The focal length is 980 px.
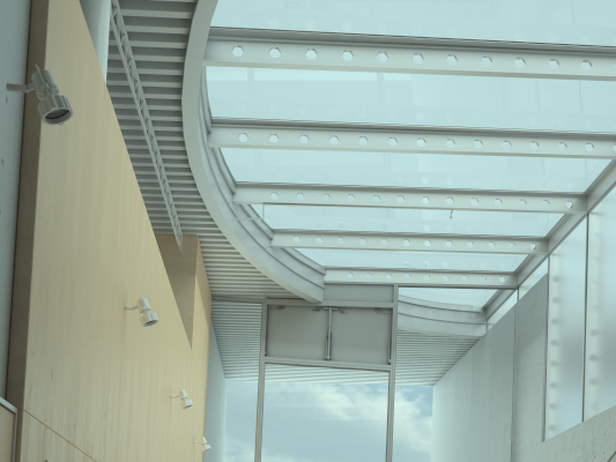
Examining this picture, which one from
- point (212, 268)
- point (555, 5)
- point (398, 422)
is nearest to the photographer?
point (555, 5)

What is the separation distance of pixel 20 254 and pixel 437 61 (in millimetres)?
5542

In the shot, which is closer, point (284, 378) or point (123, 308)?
point (123, 308)

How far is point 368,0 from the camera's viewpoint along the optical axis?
28.0 ft

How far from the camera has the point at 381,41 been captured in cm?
910

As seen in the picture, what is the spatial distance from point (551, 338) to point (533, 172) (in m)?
2.66

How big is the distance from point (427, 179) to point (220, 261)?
126 inches

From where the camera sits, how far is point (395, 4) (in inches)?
337

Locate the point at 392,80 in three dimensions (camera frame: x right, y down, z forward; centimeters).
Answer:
(80, -133, 979)

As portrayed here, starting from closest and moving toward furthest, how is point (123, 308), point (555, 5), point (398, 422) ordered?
point (123, 308) → point (555, 5) → point (398, 422)

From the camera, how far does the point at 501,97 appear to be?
10.1m

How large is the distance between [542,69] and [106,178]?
456cm

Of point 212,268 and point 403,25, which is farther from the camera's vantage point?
point 212,268

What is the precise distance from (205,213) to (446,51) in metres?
3.84

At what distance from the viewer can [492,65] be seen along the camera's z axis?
30.0ft

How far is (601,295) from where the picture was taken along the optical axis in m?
11.5

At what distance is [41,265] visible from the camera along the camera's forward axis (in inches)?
175

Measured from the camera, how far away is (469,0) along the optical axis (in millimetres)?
8499

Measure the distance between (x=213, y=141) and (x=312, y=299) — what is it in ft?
16.6

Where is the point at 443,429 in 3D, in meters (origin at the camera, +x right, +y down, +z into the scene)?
(2.05, 2.94, 14.86)

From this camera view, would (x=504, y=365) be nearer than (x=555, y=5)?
No

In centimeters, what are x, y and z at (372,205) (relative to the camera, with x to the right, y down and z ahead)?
(78, -29, 1231)

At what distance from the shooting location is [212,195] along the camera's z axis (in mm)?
11083
